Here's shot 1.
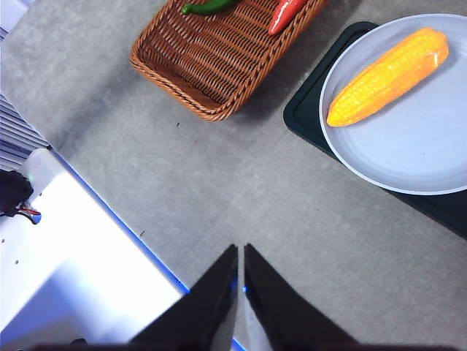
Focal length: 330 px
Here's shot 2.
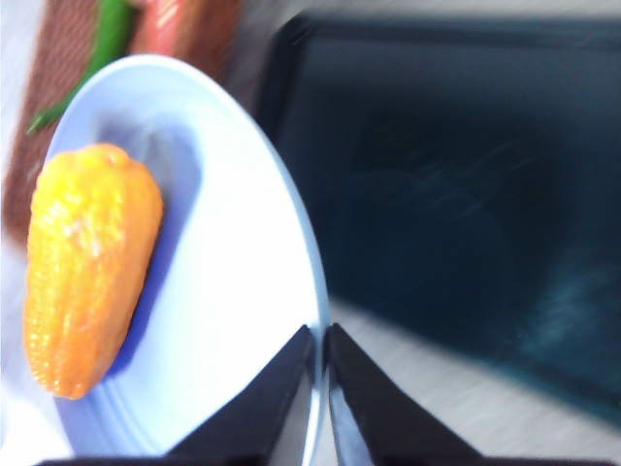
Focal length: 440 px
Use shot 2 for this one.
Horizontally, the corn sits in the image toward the left.
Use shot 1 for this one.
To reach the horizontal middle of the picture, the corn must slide left.
